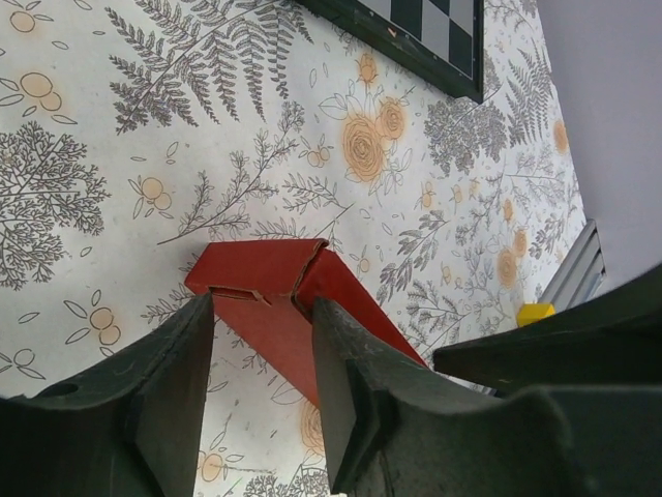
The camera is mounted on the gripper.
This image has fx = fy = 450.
what depth is the box at pixel x=265, y=276 at

Somewhere near 16.2cm.

What side-to-side motion aligns the claw with the black-and-white checkered board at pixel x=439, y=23?

Something like 12.5cm to the right.

What's the approach-axis offset to the black-and-white checkered board from the fingertips?

25.3cm or so.

